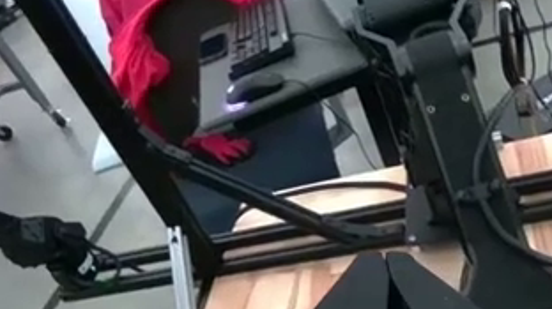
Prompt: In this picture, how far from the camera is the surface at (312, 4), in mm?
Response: 1471 mm from the camera.

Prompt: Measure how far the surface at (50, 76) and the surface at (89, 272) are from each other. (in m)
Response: Around 4.415 m.

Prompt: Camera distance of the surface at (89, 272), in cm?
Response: I'd say 94.5 cm.

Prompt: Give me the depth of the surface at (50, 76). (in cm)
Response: 498.9 cm, roughly.

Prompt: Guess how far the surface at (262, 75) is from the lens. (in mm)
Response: It's 1198 mm away.

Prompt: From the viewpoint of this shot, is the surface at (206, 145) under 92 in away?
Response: yes

